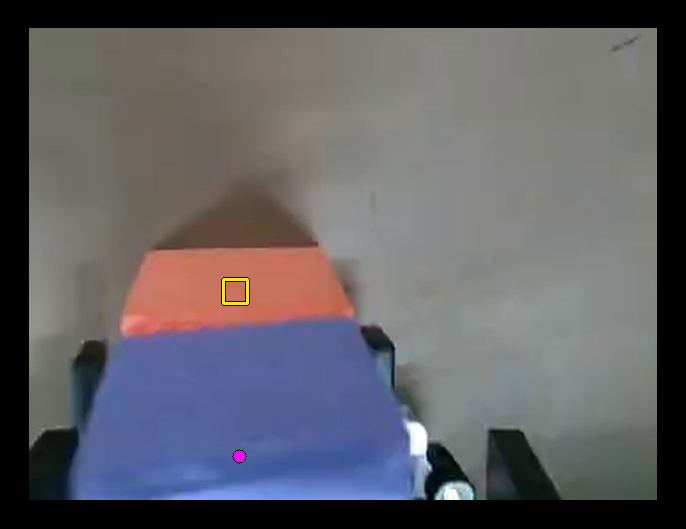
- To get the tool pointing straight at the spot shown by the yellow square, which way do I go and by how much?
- 1.6 centimeters left and 2.5 centimeters up
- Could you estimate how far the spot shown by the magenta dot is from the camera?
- 11.3 centimeters
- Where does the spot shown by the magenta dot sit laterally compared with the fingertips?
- 0.6 centimeters left
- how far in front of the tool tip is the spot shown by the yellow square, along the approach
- 3.4 centimeters
